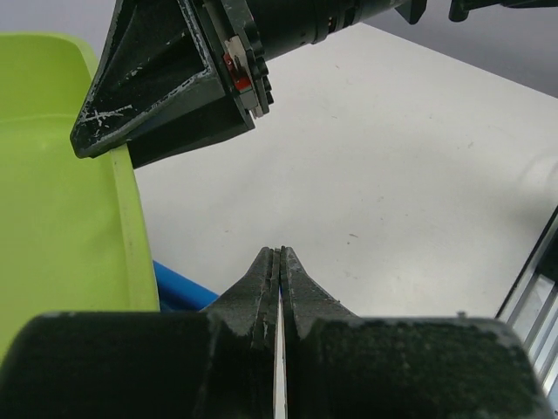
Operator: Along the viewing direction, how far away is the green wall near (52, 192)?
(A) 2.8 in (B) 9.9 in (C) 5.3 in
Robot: B
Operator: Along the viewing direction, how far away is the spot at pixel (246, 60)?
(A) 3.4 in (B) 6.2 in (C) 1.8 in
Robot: B
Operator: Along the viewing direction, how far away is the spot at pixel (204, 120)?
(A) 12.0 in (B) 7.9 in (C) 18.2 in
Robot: B
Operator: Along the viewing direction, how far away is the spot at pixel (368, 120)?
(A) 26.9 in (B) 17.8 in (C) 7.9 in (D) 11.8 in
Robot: A
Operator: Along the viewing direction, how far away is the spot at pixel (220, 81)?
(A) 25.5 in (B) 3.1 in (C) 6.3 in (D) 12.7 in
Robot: C
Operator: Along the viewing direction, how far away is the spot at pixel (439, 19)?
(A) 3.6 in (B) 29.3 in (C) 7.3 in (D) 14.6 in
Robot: B
